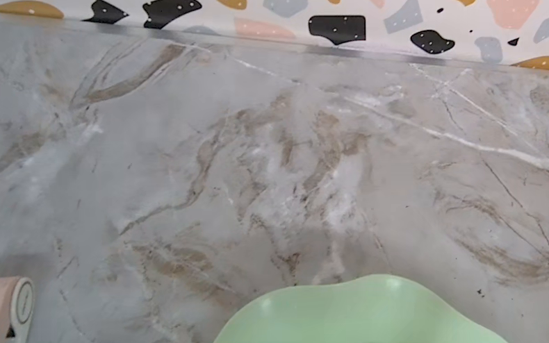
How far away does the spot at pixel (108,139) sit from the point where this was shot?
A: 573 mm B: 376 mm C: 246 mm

B

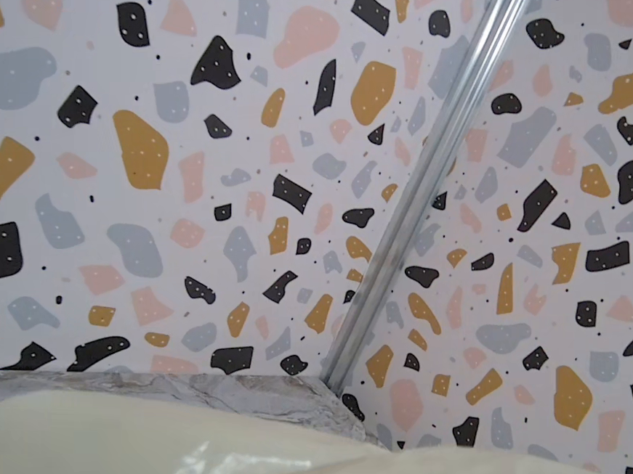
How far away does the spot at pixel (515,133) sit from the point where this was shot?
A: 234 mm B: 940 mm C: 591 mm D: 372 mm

C

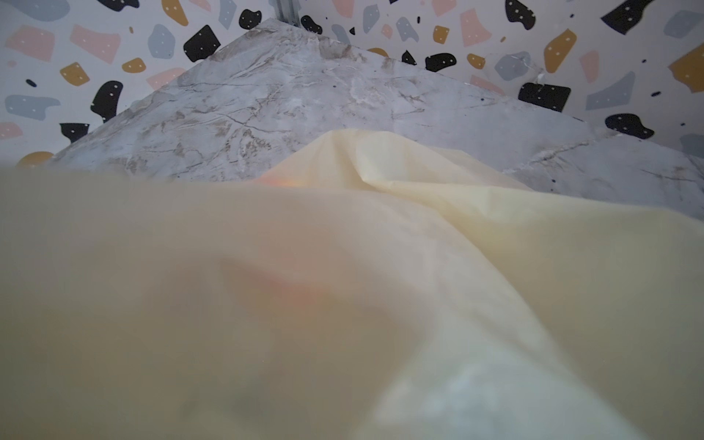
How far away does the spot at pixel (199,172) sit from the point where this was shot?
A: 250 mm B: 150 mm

A

